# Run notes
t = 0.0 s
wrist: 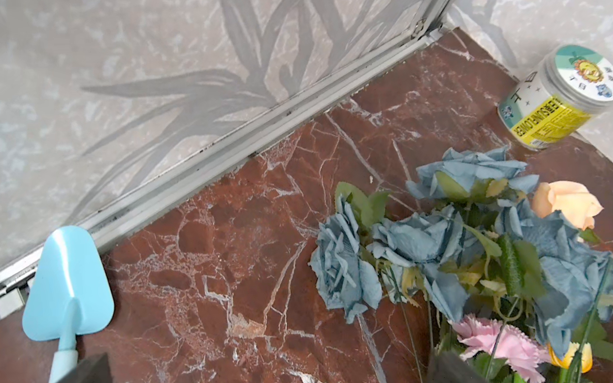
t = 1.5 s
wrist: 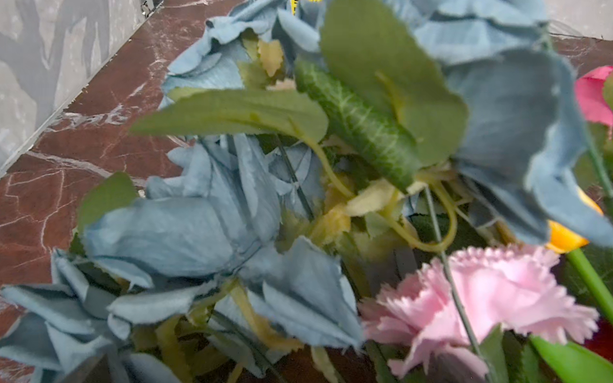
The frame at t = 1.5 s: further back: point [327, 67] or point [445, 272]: point [445, 272]
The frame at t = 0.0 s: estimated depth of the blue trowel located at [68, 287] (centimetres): 26.1
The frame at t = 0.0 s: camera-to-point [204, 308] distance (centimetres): 29.5
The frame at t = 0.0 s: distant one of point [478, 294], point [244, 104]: point [244, 104]
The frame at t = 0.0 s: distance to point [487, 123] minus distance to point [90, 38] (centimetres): 24.8
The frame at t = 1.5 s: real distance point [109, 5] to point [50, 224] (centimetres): 29.6
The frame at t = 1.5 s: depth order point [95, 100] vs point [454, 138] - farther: point [95, 100]
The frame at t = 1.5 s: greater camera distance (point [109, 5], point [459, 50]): point [109, 5]
